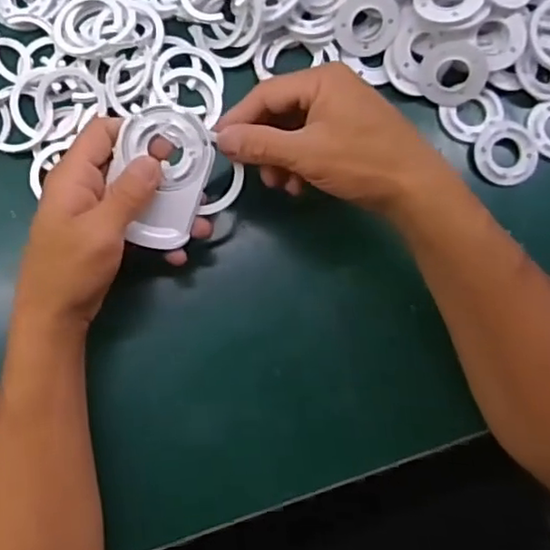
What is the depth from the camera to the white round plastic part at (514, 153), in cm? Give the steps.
Opposite edges: (505, 120), (505, 186)
True span parallel to the image plane ≈ 4.6 cm
Span in pixels = 186 - 120 = 66 px
Focal length ≈ 630 px
Distance from the camera = focal length · true span / span in pixels = 630 · 4.6 / 66 = 43.9 cm
